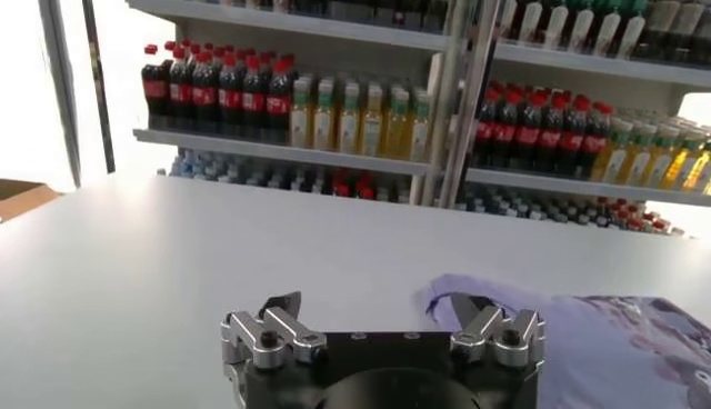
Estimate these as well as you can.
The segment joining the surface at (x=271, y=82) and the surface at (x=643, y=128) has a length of 1.119 metres.
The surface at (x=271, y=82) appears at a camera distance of 1.041 metres.
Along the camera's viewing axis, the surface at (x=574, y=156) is 1.124 metres out.
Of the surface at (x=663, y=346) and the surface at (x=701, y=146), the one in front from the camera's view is the surface at (x=663, y=346).
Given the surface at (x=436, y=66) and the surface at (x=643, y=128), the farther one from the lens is the surface at (x=436, y=66).
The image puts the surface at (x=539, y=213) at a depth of 1.193 metres.
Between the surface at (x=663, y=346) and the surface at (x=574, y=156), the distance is 0.935 metres.
